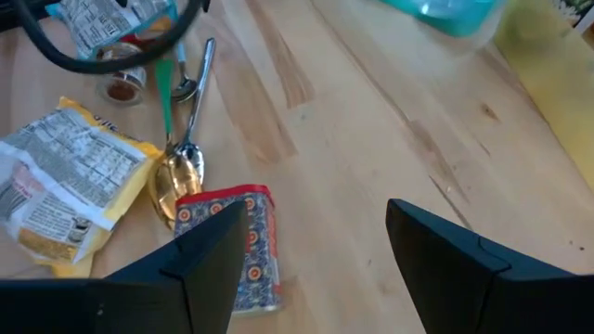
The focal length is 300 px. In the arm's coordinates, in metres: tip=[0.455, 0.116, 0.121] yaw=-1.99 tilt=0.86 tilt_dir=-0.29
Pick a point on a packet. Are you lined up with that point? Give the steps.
Packet: pixel (75, 167)
Spot straight below the gripper: (337, 272)
Offset right in the picture ~ -0.196 m
Offset up in the picture ~ 0.073 m
Picture right, in the arm's axes = (cos(yaw), sin(yaw)) = (cos(-1.99), sin(-1.99)) = (-0.407, -0.913)
Picture up, in the arm's axes = (-sin(yaw), cos(yaw)) = (0.913, -0.407)
Move = offset right * picture right + offset up * picture up = -0.196 * (-0.407, -0.913) + 0.073 * (0.913, -0.407) = (0.146, 0.149) m
Target = tip + move = (0.455, 0.116) + (0.146, 0.149) = (0.601, 0.265) m
Length of the move = sqrt(0.146**2 + 0.149**2) = 0.209 m
Lined up (within 0.02 m)? 0.209 >= 0.02, so no
